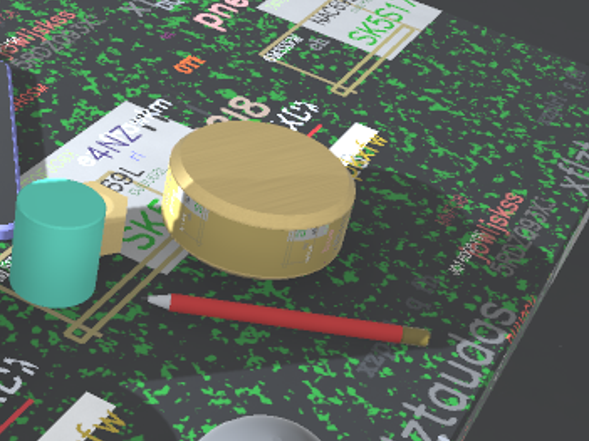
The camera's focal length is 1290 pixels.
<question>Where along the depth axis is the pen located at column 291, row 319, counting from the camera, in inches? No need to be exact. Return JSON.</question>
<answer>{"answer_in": 21}</answer>
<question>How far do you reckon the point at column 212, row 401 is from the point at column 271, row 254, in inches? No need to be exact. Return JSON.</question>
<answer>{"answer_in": 3}</answer>
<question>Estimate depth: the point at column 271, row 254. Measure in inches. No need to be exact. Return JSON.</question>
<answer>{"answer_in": 22}</answer>
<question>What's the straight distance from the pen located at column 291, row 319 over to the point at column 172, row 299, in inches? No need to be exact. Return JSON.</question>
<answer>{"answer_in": 2}</answer>
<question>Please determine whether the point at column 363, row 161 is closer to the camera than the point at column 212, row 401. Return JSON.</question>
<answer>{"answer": false}</answer>
